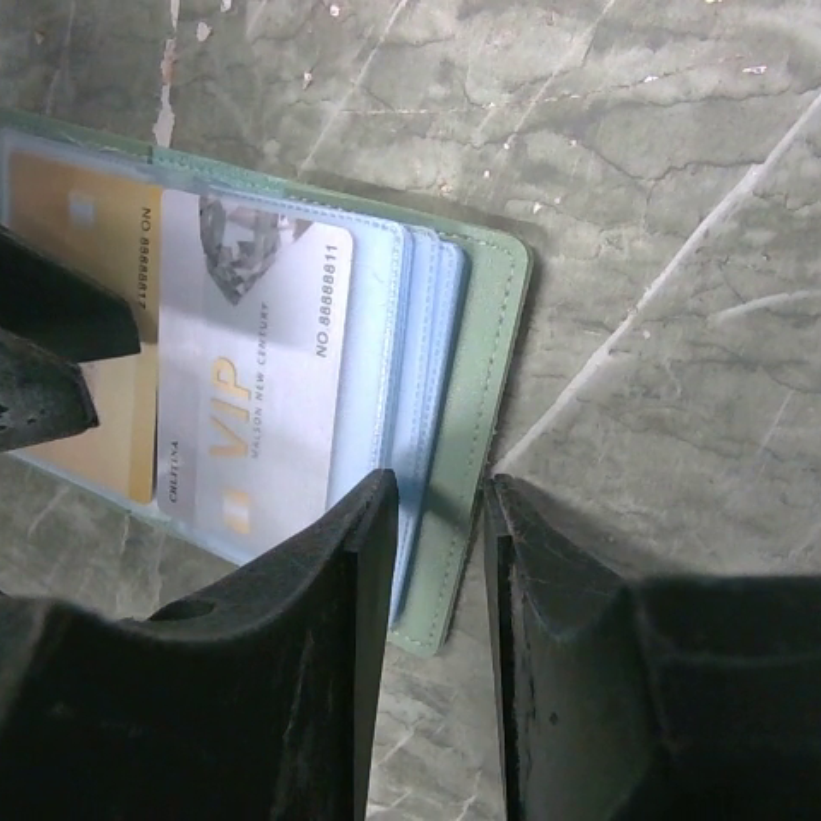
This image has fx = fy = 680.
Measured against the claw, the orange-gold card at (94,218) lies left.
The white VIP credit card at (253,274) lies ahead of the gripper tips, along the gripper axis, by 4 cm.
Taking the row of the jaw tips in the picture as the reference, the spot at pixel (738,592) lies below it.
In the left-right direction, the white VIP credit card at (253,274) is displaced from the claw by 4 cm left.
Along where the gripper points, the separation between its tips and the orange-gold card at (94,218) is 6 cm.
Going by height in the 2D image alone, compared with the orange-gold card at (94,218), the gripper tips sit lower.
